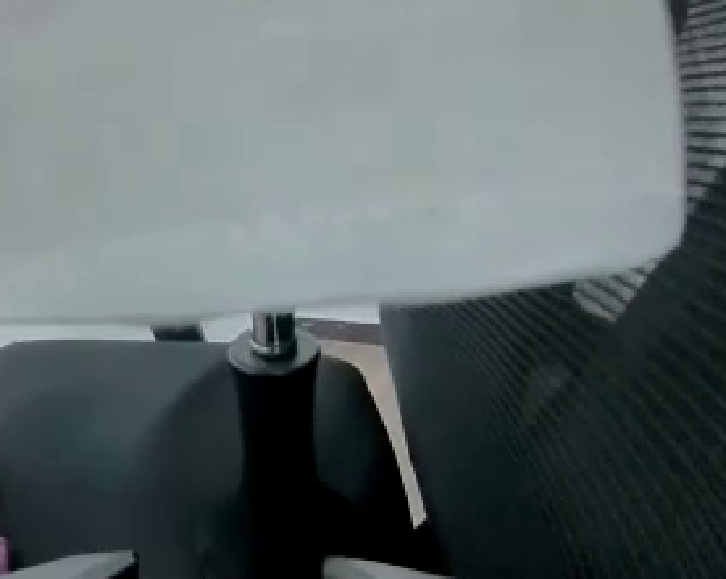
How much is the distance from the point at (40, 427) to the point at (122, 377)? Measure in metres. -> approx. 0.087 m
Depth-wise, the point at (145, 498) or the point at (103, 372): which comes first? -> the point at (145, 498)
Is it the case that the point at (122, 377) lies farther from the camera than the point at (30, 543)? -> yes
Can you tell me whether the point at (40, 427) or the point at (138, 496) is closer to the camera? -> the point at (138, 496)
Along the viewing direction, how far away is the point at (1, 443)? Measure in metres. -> approx. 0.224 m
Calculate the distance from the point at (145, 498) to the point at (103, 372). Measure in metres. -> approx. 0.154 m
